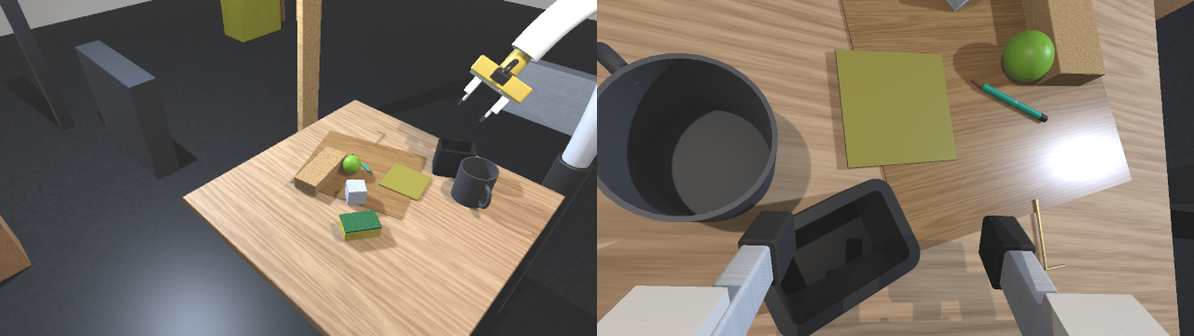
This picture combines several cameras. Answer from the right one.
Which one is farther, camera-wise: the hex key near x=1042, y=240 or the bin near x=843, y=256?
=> hex key
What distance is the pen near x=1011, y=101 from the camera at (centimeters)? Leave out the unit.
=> 37.1
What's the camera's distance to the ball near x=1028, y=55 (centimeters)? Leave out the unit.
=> 34.0
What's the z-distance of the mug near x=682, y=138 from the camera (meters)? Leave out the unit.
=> 0.263
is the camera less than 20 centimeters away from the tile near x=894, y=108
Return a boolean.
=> False
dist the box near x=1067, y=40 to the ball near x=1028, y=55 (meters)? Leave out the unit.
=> 0.068
